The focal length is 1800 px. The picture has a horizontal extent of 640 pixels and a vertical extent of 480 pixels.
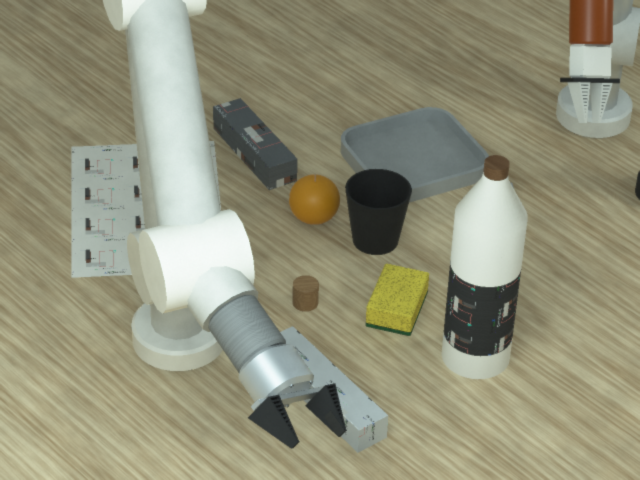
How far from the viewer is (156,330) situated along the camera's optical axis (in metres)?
2.284

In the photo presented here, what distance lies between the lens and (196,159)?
1949 millimetres

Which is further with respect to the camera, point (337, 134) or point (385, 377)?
point (337, 134)

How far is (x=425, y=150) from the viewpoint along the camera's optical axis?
8.719 feet

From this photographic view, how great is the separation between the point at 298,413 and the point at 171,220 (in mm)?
407

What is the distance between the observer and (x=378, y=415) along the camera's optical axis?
2175 mm

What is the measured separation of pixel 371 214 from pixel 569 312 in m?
0.294

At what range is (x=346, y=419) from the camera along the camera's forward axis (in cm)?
217.1

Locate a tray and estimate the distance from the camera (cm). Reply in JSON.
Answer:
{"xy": [417, 150], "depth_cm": 265.7}

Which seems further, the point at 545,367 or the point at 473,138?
the point at 473,138

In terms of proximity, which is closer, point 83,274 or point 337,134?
point 83,274

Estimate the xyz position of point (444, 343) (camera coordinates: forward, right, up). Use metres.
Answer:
(2.294, 0.159, -0.132)

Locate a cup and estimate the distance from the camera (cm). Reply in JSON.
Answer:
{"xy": [377, 209], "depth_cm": 240.4}

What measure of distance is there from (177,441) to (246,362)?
0.351 metres

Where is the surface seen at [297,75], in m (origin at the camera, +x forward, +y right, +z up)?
(2.806, -0.035, 0.257)

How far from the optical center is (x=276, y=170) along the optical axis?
2562 millimetres

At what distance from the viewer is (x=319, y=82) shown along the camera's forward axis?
109.96 inches

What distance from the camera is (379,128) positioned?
105.67 inches

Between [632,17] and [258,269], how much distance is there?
66.6 centimetres
